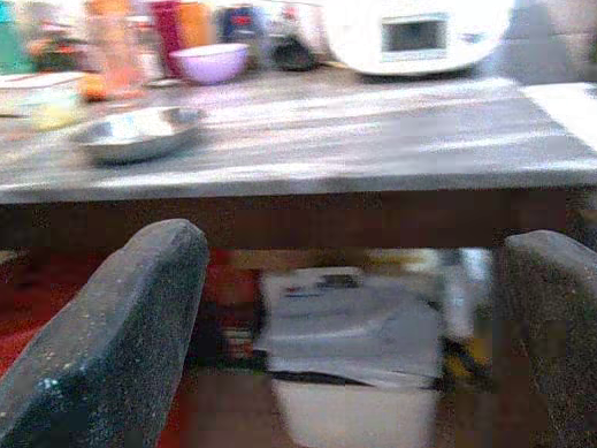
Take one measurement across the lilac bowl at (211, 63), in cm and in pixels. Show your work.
True span ~ 13.2 cm
Opposite edges: (180, 68), (247, 59)
Span in the image = sqrt((247 - 180)**2 + (68 - 59)**2) = 68 px
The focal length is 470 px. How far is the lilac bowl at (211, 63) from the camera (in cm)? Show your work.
Distance = focal length * true span / span in the image = 470 * 13.2 / 68 = 91.2 cm
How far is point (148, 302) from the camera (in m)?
0.071
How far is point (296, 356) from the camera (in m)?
0.894
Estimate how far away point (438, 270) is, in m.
1.025
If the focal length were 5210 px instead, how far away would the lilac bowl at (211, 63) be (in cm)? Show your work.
Distance = focal length * true span / span in the image = 5210 * 13.2 / 68 = 1011.4 cm
